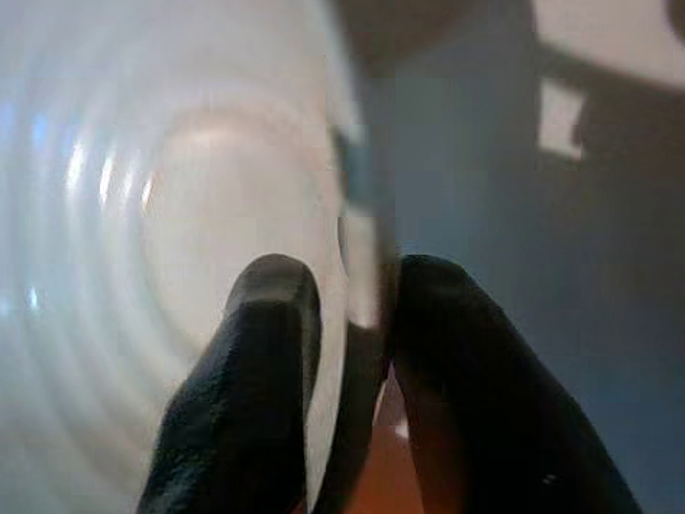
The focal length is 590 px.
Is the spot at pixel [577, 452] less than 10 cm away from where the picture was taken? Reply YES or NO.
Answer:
YES
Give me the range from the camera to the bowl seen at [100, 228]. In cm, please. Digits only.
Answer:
16.9
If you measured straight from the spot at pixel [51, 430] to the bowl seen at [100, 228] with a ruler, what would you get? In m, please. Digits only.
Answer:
0.060
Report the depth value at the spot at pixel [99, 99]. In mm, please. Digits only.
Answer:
155
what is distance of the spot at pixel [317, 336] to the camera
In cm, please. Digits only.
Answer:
8.2
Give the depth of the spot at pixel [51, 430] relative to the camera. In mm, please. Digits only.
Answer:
166
